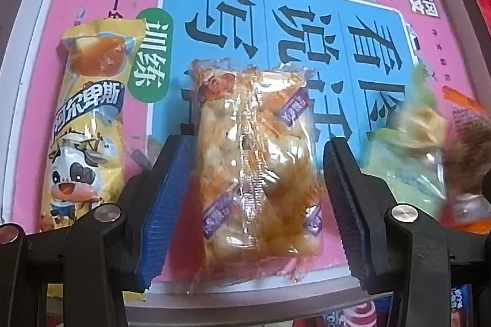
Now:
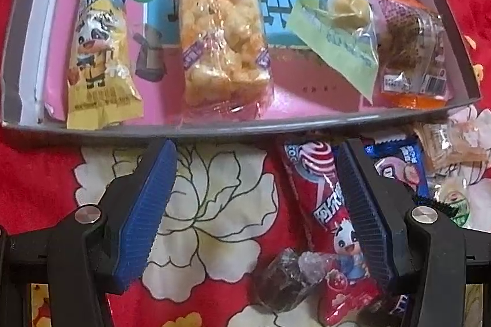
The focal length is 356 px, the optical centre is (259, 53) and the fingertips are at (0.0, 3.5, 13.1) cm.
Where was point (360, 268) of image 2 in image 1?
out of view
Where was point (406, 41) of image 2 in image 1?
[480, 161]
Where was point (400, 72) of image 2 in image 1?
[472, 198]
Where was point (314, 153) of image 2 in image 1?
[356, 316]
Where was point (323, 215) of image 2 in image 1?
out of view
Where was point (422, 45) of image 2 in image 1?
out of view
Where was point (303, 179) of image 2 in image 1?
out of view
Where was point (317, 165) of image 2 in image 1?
out of view
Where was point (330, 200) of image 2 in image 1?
out of view
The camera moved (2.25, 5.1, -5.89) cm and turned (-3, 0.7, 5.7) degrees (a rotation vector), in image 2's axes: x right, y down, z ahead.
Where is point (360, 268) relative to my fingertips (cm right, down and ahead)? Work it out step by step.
Match in image 1: out of view, so can't triangulate
Depth ≈ 15.8 cm
Right of the camera ≈ 5.3 cm
Down from the camera ≈ 11.4 cm
From the fingertips = (right, down, depth) - fingertips = (5.3, 11.4, 15.8) - (0.0, 3.5, 13.1) = (5.3, 7.9, 2.7) cm
Between the fingers? no
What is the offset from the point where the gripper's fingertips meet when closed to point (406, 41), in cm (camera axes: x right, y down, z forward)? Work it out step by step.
Match in image 1: (480, 161)
Lens distortion: too large to triangulate
Depth ≈ 22.5 cm
Right of the camera ≈ 9.9 cm
Down from the camera ≈ -0.8 cm
From the fingertips = (right, down, depth) - fingertips = (9.9, -0.8, 22.5) - (0.0, 3.5, 13.1) = (9.9, -4.3, 9.4) cm
Between the fingers? no
